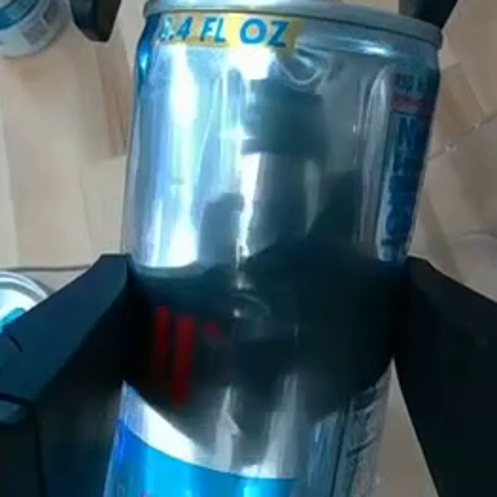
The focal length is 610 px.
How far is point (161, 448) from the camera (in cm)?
9.4
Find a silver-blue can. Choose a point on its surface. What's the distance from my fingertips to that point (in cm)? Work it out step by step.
Where the fingertips would meet: at (263, 290), depth ~ 11.0 cm
Silver-blue can: at (256, 216), depth ~ 8.7 cm
Forward = object depth - fingertip depth = 8.7 - 11.0 = -2.3 cm
Right of the fingertips ~ -0.3 cm
Down from the fingertips ~ -1.4 cm
Straight-line distance = sqrt(forward**2 + right**2 + down**2) = sqrt((-2.3)**2 + (-0.3)**2 + (-1.4)**2) = 2.7 cm
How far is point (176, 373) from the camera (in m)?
0.09
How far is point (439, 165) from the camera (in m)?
0.31
